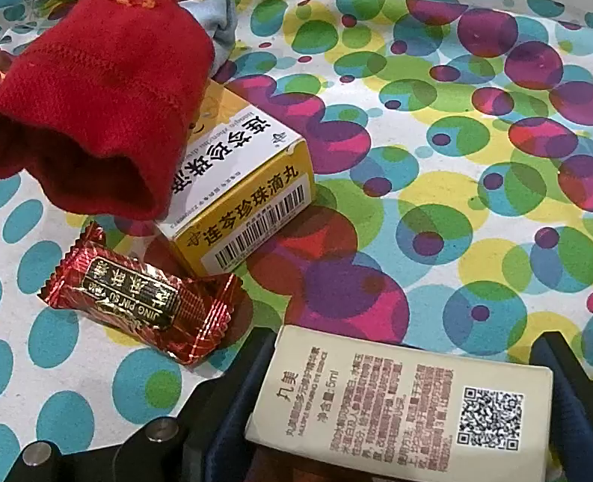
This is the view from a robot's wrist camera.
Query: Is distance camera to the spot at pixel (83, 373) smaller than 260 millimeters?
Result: Yes
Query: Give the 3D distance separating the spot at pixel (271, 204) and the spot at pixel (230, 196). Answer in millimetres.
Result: Around 19 millimeters
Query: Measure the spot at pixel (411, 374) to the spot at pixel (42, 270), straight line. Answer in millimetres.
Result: Around 161 millimeters
